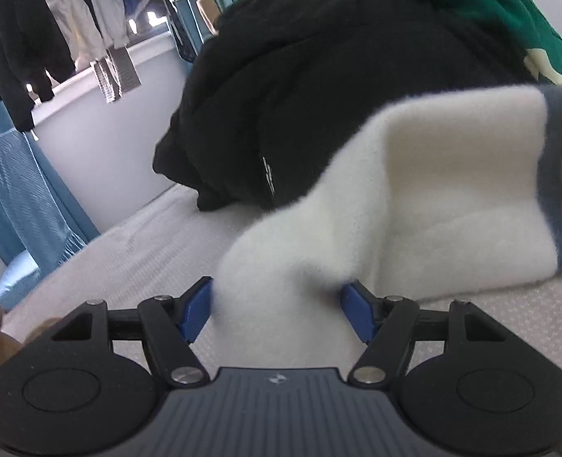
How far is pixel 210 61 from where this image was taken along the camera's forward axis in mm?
253

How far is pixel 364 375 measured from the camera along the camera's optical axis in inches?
2.41

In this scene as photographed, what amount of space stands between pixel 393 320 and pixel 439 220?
0.360ft

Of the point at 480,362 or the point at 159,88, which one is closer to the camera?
the point at 480,362

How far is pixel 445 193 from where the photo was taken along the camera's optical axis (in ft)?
0.543

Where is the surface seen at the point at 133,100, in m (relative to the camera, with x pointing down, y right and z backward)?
(-0.733, -0.852, -1.544)

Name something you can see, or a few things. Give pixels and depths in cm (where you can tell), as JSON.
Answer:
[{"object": "blue curtain", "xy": [24, 199]}, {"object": "black garment", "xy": [321, 96], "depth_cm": 20.6}]

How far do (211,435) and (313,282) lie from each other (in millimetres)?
93

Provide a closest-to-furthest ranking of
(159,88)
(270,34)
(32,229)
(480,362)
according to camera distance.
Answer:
(480,362), (270,34), (32,229), (159,88)

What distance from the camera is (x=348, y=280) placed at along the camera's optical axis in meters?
0.132

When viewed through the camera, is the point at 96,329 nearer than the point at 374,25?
Yes

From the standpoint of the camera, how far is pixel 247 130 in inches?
9.87

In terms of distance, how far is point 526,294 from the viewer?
0.157m

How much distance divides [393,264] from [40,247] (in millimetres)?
1608

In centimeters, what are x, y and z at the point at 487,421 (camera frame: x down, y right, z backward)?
(3.8, 4.0, -4.1)

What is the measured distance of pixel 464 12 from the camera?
0.200 m

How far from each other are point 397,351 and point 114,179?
1.881m

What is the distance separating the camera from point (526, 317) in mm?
146
